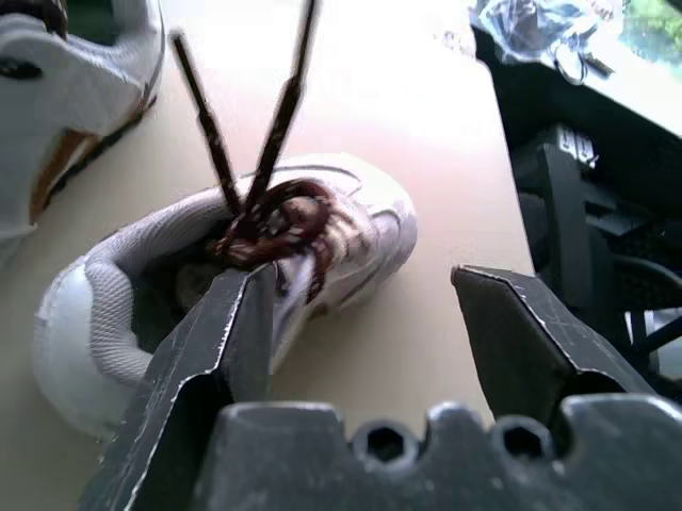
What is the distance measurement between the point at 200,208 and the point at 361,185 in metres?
0.08

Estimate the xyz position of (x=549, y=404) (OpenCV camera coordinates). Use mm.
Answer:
(34, 24, 66)

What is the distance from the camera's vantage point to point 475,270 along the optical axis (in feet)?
0.31

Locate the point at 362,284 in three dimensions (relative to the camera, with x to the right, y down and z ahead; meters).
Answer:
(0.011, 0.013, 0.184)

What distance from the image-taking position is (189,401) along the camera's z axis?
61 mm

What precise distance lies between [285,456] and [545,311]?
5.0 centimetres

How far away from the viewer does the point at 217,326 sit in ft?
0.23

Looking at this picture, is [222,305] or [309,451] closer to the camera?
[309,451]

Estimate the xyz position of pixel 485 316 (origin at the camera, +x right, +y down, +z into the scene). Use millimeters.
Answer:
(31, 13, 88)

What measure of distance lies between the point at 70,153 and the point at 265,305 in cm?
10.5

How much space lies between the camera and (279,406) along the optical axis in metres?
0.05

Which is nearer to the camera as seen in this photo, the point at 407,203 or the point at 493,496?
the point at 493,496

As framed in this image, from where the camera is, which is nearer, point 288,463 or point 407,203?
point 288,463

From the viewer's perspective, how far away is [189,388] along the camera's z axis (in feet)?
0.20

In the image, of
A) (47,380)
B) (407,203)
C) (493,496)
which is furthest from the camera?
(407,203)

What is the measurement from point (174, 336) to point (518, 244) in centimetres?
28.0

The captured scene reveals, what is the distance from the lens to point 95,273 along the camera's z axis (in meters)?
0.12

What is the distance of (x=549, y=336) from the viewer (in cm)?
6.7

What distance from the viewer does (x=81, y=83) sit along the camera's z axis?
133 mm

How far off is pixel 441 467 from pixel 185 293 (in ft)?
0.40

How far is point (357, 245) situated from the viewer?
0.534 ft

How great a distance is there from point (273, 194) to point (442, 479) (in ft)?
0.32

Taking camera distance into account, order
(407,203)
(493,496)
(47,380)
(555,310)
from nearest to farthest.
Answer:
1. (493,496)
2. (555,310)
3. (47,380)
4. (407,203)
